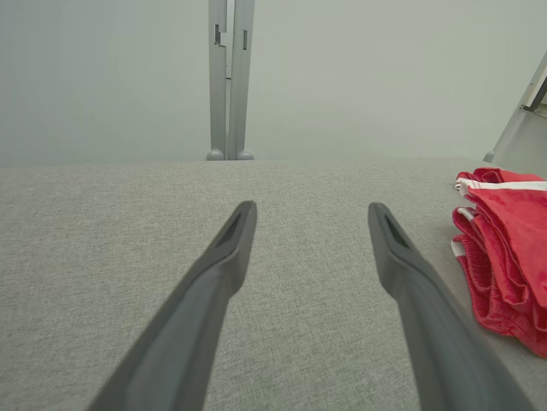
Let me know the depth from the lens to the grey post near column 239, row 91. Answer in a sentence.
The grey post near column 239, row 91 lies at roughly 0.605 m from the camera.
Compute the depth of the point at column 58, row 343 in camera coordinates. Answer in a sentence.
From where the picture was taken, the point at column 58, row 343 is about 0.164 m away.
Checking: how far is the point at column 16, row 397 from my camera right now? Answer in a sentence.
The distance from the camera to the point at column 16, row 397 is 0.142 m.
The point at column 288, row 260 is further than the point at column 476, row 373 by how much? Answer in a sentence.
The front-to-back separation from the point at column 476, row 373 back to the point at column 288, row 260 is 0.177 m.
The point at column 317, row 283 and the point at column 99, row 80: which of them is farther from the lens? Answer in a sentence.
Ranking the point at column 317, row 283 and the point at column 99, row 80 by depth, the farther comes out as the point at column 99, row 80.
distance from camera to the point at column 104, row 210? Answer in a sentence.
The distance from the camera to the point at column 104, row 210 is 0.258 m.
